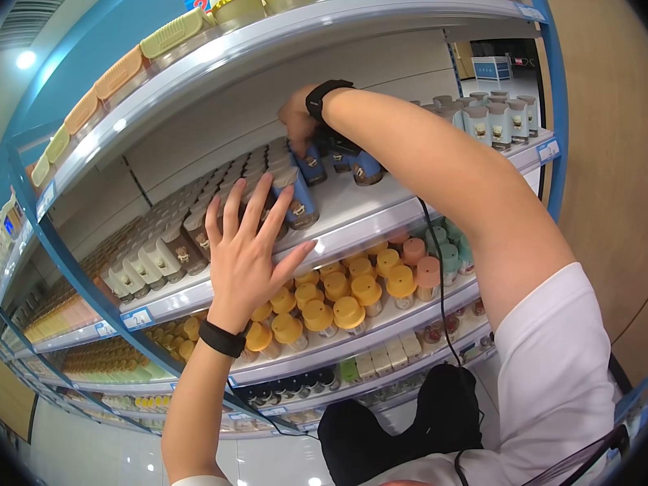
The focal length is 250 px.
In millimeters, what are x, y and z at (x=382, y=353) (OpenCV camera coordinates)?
(169, 319, 652)

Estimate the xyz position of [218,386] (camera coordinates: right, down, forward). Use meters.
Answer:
(-0.134, 0.187, 0.263)

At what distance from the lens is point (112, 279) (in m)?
0.34

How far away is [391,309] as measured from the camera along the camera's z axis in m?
0.52

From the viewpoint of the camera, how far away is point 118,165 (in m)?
0.51

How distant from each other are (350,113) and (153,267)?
1.237 feet

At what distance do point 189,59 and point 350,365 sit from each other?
75.8 cm

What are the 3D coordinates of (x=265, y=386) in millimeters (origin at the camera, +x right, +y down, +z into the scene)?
(-171, 431, 641)

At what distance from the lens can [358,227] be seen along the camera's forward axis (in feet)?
1.09

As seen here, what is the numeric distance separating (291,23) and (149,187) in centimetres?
62.6

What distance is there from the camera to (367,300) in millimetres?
479

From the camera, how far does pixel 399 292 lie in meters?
0.46

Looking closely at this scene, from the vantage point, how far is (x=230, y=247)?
295 mm

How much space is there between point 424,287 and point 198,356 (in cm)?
41.5

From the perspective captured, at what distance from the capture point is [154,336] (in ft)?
1.94

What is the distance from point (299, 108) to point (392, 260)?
353 mm

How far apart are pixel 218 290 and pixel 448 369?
0.96m

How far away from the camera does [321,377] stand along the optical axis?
650 mm
